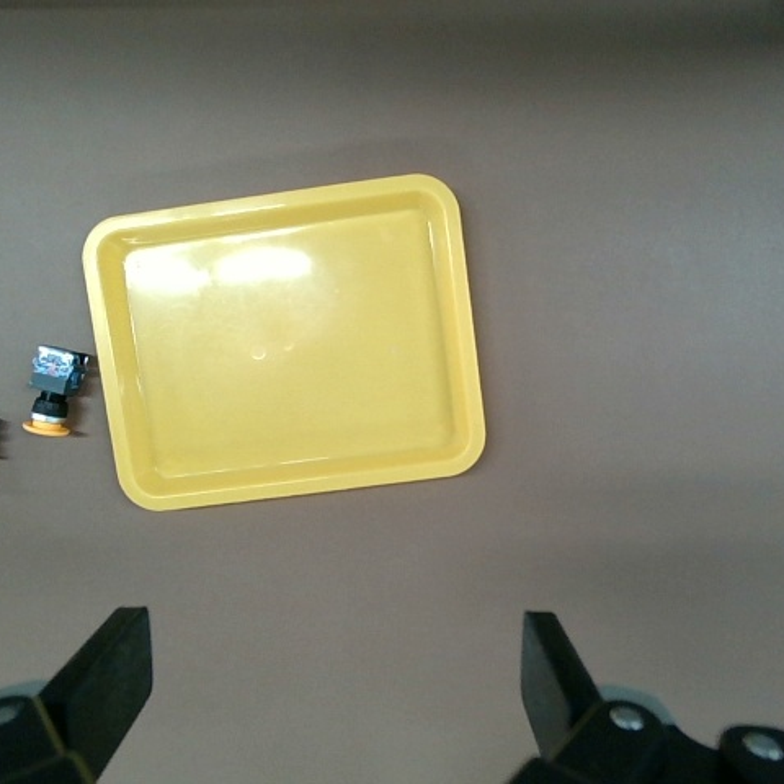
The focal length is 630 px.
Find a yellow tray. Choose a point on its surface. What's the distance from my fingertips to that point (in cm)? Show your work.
Where the fingertips would meet: at (343, 624), depth ≈ 16.4 cm
Yellow tray: at (285, 335), depth ≈ 58.4 cm
Forward = object depth - fingertip depth = 58.4 - 16.4 = 42.0 cm
Right of the fingertips ≈ -8.1 cm
Down from the fingertips ≈ -11.4 cm
Straight-line distance = √(forward² + right² + down²) = √(42.0² + (-8.1)² + (-11.4)²) = 44.3 cm
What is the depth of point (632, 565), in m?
0.588
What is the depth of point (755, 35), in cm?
54.9
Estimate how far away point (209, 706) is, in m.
0.614
